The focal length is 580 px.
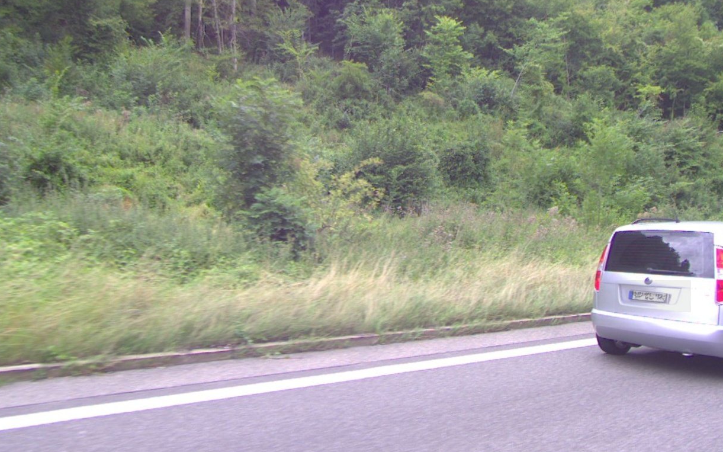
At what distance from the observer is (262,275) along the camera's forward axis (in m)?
9.27

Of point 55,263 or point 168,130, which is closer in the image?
point 55,263

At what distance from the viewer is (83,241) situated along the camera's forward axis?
31.6 feet

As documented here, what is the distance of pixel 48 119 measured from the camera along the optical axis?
22.7 metres

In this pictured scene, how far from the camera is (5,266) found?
731 cm

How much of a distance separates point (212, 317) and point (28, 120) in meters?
21.7

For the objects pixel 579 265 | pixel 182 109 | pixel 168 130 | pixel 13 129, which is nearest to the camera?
pixel 579 265

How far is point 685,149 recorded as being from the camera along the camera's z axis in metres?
48.6

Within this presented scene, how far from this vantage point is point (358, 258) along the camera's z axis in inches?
456

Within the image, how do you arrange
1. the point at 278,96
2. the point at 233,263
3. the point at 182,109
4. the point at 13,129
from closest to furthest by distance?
the point at 233,263
the point at 278,96
the point at 13,129
the point at 182,109

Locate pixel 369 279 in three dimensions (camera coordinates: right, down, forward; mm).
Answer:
(102, 805, 9171)

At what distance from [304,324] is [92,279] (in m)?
2.92

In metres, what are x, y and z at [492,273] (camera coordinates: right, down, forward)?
(2.39, 0.86, 11.05)

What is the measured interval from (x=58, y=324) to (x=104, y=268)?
2.15m

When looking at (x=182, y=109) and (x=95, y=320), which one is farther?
(x=182, y=109)

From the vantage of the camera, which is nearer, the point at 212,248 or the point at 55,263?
the point at 55,263

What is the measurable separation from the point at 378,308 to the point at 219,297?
2265 millimetres

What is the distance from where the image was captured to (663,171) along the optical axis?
4409cm

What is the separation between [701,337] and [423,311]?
3680mm

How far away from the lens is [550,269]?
6269mm

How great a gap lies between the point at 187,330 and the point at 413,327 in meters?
3.18

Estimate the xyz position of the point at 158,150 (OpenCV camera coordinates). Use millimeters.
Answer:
(-8895, -3190, 24885)

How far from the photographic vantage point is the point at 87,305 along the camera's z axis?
6288 millimetres
